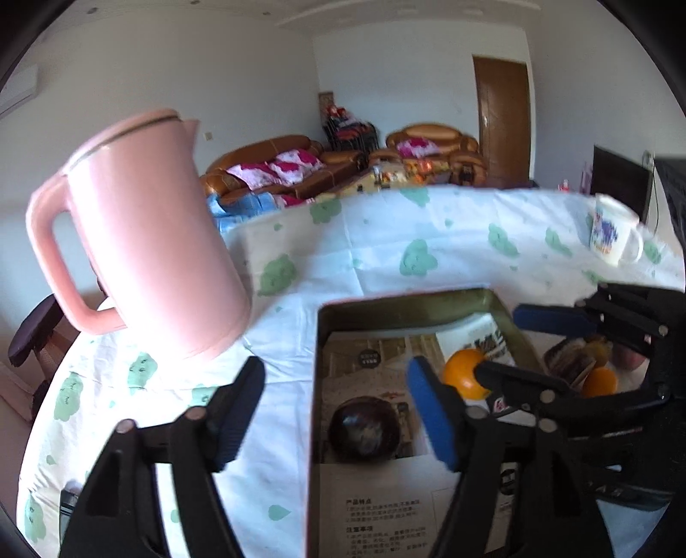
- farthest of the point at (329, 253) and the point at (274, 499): the point at (329, 253)
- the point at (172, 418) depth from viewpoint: 18 cm
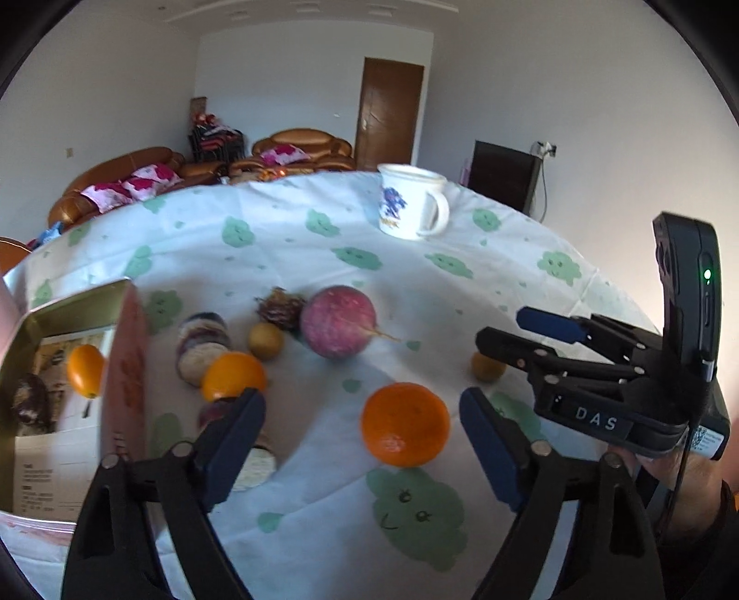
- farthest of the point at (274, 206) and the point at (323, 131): the point at (323, 131)
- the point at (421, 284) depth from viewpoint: 29 cm
